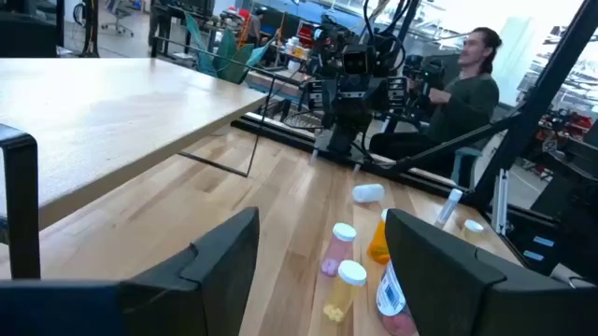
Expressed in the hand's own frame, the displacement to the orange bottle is 9.7 centimetres to the right, 19.4 centimetres down and 25.8 centimetres forward.
